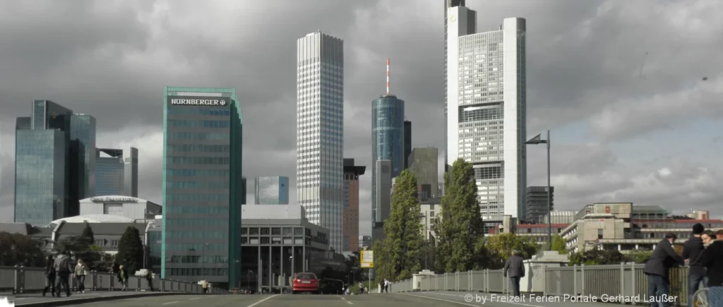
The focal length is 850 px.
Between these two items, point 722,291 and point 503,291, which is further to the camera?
point 503,291

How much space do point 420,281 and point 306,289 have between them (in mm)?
11898

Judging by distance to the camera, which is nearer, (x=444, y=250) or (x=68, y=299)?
(x=68, y=299)

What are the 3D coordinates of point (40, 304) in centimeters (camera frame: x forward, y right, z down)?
(2520, -946, 446)

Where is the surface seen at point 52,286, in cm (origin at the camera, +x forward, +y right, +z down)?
(3319, -1200, 518)

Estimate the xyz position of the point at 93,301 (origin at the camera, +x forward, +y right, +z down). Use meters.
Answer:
(30.92, -9.70, 5.37)

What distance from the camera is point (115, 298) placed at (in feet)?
112

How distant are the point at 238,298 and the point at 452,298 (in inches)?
375

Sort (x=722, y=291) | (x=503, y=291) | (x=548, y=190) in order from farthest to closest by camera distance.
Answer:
(x=548, y=190) → (x=503, y=291) → (x=722, y=291)

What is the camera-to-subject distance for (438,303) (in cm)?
2961

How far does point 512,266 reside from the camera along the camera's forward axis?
3009 cm

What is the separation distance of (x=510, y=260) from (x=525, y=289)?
18.3 ft

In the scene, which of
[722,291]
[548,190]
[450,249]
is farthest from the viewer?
[450,249]

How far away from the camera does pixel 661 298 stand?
758 inches

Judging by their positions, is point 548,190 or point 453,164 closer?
point 548,190

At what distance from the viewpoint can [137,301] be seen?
31.0m

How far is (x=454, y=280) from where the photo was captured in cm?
4694

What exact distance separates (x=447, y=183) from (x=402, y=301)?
4675 cm

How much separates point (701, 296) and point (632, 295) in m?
6.81

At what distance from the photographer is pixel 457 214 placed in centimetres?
7406

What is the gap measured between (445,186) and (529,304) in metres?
52.8

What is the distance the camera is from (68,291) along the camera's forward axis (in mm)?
33594

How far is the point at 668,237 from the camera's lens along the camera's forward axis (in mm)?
19844
